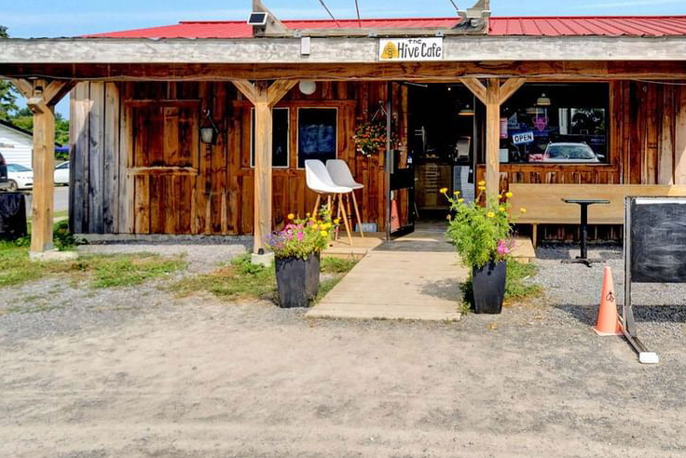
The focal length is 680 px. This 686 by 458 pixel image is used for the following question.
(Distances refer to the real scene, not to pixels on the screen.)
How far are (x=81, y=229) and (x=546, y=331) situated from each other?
884 cm

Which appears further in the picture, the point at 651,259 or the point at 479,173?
the point at 479,173

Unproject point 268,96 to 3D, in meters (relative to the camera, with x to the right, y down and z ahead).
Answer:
(-0.90, -1.75, 9.04)

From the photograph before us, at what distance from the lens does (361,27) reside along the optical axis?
1267 cm

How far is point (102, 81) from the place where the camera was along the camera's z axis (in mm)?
10431

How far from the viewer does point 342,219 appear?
10655 millimetres

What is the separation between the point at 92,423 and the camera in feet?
14.7

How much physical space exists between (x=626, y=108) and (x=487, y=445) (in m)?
7.57

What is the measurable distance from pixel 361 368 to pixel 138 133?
314 inches

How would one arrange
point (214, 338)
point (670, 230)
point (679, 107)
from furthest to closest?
point (679, 107), point (214, 338), point (670, 230)

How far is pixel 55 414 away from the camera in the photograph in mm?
4672

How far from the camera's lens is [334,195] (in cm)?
1085

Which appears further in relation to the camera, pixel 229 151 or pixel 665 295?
pixel 229 151

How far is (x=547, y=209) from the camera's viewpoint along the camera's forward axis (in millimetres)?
9440

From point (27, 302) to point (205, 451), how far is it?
14.7 feet

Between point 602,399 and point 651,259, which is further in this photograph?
point 651,259

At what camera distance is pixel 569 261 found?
28.5 feet

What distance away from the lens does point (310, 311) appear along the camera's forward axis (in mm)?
6606

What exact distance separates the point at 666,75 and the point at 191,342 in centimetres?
614

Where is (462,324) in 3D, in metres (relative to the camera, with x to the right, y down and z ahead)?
(1.08, 0.84, 6.04)

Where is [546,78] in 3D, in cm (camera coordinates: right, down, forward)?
(253, -188, 800)

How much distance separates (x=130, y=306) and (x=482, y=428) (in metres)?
4.41

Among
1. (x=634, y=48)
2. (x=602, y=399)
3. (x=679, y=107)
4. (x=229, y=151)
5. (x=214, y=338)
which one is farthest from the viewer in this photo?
(x=229, y=151)
